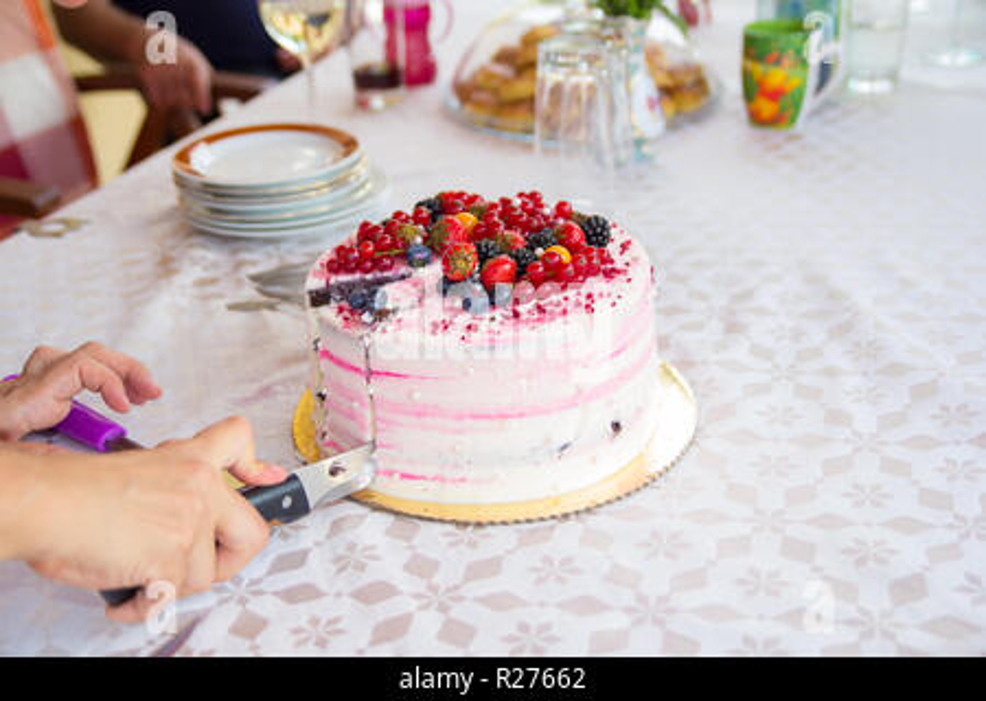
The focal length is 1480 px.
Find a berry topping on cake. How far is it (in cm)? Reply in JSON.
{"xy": [472, 253], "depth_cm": 90.2}
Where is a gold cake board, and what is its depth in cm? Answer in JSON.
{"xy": [559, 504], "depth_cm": 90.7}
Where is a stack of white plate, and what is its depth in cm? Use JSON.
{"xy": [277, 182], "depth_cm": 124.9}
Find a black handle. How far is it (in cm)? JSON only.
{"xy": [264, 502], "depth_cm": 86.0}
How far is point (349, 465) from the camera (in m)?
0.907
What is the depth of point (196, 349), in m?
1.113
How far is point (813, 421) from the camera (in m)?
0.984
